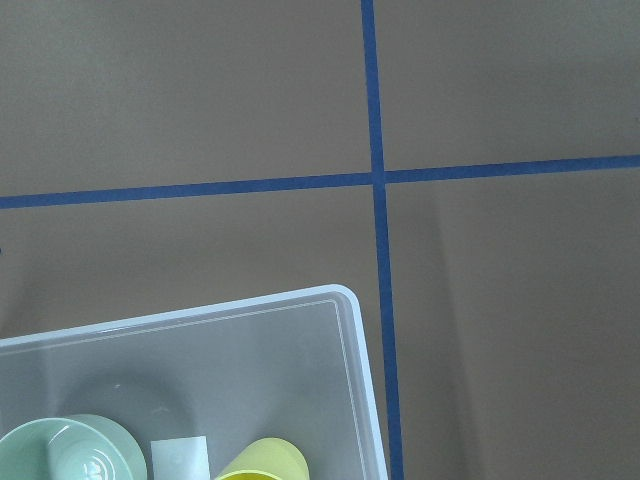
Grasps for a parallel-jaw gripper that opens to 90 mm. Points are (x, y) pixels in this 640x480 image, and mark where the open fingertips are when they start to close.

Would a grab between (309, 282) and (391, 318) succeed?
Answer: Yes

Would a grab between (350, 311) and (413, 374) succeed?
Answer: No

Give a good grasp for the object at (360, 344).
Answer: [[347, 273], [371, 378]]

